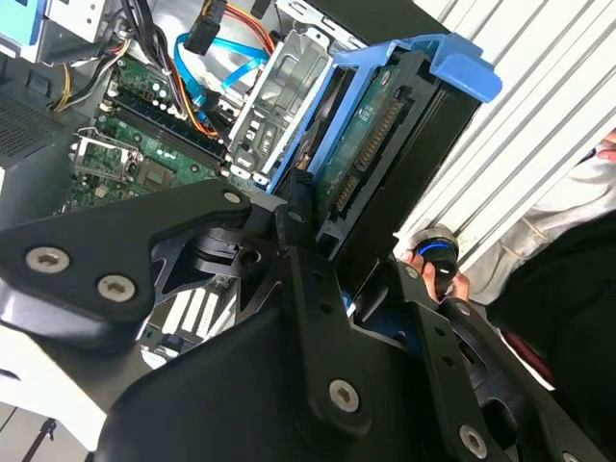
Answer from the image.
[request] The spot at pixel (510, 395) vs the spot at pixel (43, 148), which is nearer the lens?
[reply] spot at pixel (510, 395)
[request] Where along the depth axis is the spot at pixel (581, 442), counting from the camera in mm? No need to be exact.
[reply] 85
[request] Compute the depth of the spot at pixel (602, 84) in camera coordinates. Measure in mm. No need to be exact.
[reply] 431
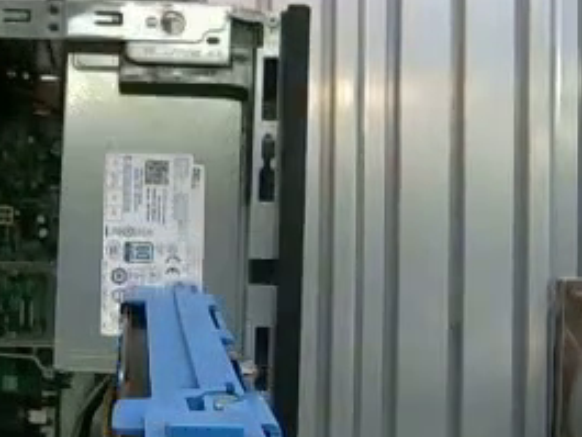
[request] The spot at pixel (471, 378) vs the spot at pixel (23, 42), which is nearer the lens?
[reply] spot at pixel (23, 42)
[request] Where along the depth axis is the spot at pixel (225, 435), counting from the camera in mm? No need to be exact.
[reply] 120
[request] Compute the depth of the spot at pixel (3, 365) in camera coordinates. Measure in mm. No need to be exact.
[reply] 481
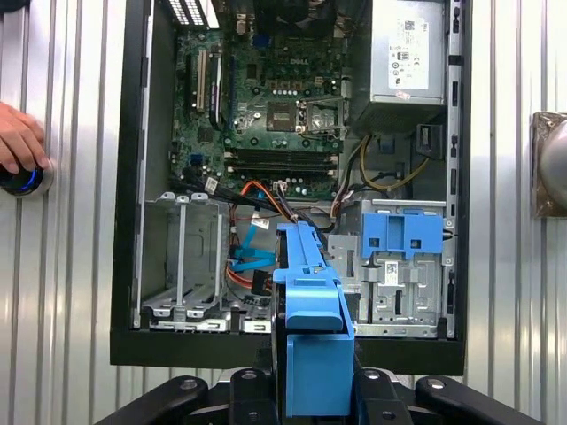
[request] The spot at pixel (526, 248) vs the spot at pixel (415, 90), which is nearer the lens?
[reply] spot at pixel (415, 90)
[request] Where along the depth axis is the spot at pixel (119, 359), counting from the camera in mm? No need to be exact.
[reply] 348
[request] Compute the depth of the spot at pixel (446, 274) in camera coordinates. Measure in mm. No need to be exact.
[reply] 357
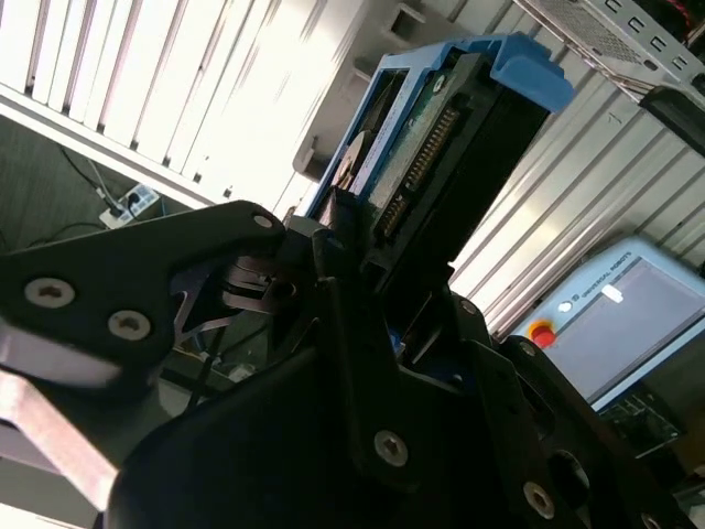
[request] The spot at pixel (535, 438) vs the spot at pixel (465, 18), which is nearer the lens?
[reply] spot at pixel (535, 438)
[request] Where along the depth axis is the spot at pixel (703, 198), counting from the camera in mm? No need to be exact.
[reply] 541
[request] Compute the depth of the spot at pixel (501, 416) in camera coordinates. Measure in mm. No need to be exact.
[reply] 82
